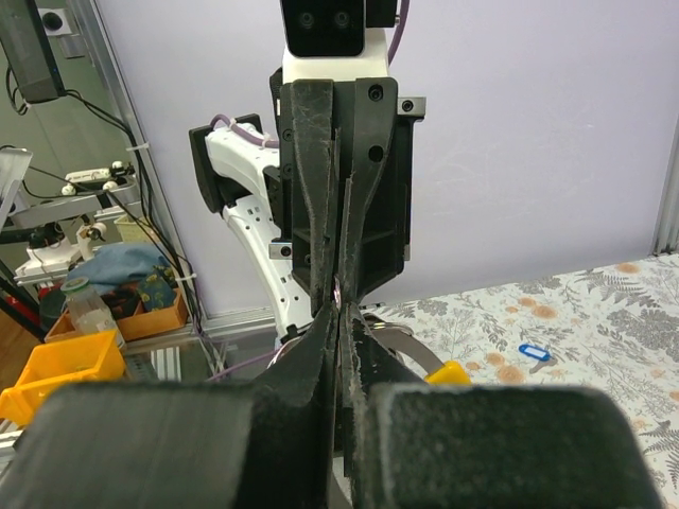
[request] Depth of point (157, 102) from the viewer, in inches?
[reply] That's 27.3in.
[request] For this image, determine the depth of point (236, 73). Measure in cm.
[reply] Somewhere near 68.4cm.
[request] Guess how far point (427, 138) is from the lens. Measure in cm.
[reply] It's 76.9cm away.
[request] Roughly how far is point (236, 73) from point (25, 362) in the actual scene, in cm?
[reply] Roughly 211.9cm in a straight line.
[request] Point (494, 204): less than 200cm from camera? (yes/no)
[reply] yes
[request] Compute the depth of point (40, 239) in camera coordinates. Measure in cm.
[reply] I'd estimate 119.8cm.
